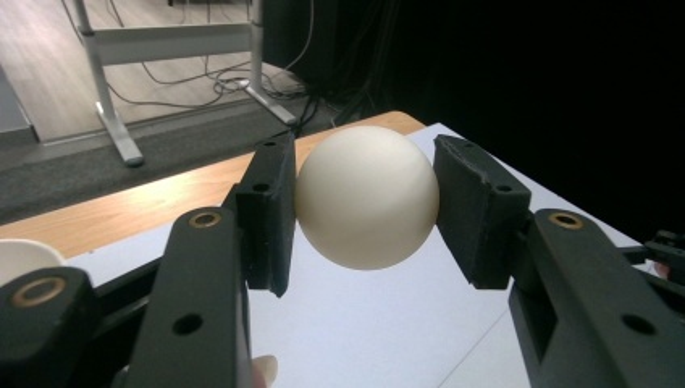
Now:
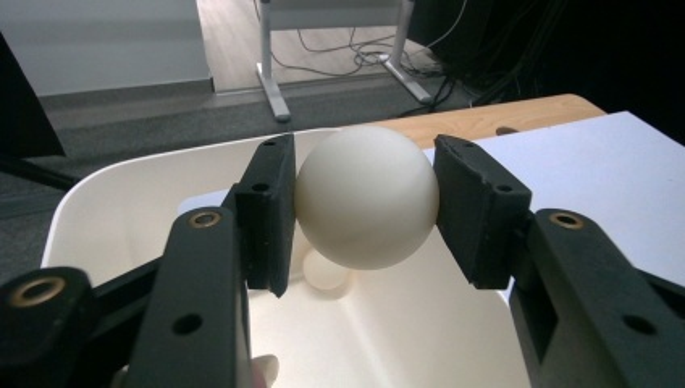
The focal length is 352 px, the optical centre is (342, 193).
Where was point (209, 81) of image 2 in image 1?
[29, 130]
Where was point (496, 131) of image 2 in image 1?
hidden
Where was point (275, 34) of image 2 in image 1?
[116, 69]
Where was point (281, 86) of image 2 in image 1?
[130, 126]
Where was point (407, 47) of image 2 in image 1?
[267, 71]
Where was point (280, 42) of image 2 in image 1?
[124, 77]
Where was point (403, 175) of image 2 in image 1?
moved
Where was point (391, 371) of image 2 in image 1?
out of view
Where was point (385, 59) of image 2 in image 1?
[246, 84]
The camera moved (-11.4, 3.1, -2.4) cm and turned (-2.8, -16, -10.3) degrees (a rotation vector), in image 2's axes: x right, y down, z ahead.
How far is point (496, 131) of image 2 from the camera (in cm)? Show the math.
In image 1: hidden, so can't triangulate
Depth ≈ 57.5 cm
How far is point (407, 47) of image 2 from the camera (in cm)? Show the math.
In image 1: (267, 71)
Lens distortion: small
With the camera's turn undone = (267, 71) rotated by (2.8, 16, 10.3) degrees = (390, 50)
Parallax in x = 390 - 407 = -17 px
Pixels from centre = 390 - 342 = 48 px
Depth = (focal length × move right - pixels from centre × move ahead) / parallax = (352 × (-11.4) - 48 × (-2.4)) / (-17) = (-4012.8 - (-115.2)) / (-17) = -3897.6 / (-17) = 229.3 cm
